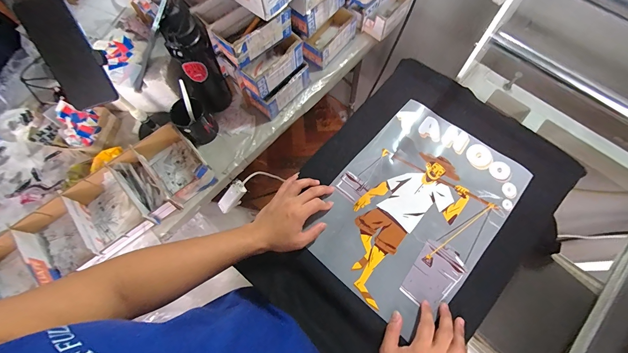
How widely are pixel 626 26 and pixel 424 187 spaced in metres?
0.599

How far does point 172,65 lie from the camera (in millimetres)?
660

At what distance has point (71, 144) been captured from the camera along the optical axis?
711 mm

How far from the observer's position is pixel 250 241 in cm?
46.9

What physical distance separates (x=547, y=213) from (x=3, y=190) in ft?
4.080

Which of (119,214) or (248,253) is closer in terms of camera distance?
(248,253)

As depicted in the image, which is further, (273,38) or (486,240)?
(273,38)

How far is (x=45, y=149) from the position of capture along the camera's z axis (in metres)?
0.768

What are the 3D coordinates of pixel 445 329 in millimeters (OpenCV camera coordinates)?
(202, 236, 443)

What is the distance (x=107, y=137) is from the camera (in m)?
0.746

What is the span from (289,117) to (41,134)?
630mm

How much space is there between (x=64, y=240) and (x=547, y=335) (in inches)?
40.61

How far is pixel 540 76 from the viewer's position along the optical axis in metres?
0.782

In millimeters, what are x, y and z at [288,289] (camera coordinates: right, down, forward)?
(-46, 208, 529)

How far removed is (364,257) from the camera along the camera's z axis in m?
0.513

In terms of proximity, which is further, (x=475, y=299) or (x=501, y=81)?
(x=501, y=81)

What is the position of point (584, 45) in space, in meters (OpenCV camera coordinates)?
(0.651, -0.316, 0.693)

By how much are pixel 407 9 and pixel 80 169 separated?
3.153 ft

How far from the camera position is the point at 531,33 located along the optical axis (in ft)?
2.388

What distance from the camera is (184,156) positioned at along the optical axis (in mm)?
717

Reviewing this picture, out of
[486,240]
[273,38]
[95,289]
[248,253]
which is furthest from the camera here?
[273,38]

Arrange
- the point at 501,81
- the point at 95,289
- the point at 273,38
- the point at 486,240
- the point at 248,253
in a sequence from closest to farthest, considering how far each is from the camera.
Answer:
the point at 95,289, the point at 248,253, the point at 486,240, the point at 273,38, the point at 501,81

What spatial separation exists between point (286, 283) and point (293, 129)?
1.115m
